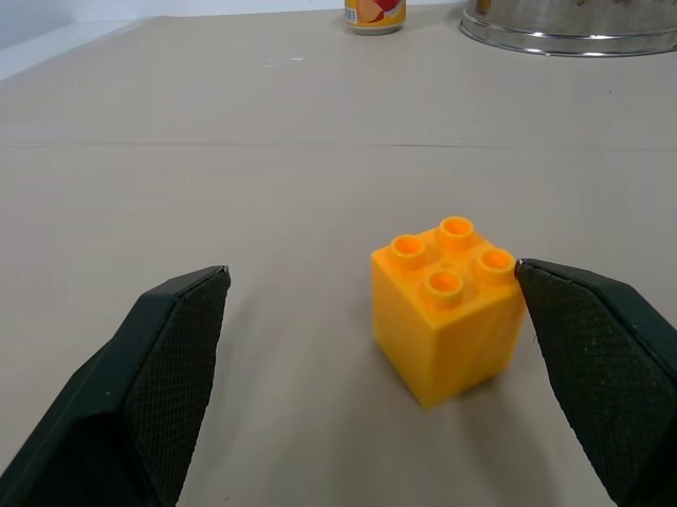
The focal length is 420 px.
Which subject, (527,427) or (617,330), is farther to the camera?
(527,427)

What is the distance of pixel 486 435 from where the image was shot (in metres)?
0.113

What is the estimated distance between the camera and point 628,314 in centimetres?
6.6

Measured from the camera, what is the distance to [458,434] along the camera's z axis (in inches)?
4.49

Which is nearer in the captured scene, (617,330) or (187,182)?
(617,330)

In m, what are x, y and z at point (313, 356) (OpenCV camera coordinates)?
(-0.008, 0.033, 0.136)

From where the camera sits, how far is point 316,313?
0.489ft

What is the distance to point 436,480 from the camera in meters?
0.105

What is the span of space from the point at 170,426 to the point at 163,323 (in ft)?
0.054

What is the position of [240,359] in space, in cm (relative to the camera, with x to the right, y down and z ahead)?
(-3.2, 3.4, 13.7)

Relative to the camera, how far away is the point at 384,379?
0.128 m

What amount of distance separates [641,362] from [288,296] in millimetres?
115

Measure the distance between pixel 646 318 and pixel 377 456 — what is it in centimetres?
7.4

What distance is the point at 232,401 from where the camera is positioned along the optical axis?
0.411 feet

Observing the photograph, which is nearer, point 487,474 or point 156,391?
point 156,391

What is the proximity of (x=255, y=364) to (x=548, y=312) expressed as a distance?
0.089m

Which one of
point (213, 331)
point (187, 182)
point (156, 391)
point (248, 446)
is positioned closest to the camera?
point (156, 391)

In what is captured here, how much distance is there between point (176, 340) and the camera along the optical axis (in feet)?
0.227

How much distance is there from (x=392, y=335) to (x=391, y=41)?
0.390 m

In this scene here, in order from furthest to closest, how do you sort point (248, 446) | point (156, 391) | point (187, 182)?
point (187, 182) → point (248, 446) → point (156, 391)

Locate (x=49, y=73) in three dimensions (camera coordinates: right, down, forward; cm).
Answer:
(-30.2, -19.0, 42.9)

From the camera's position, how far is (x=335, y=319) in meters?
0.147
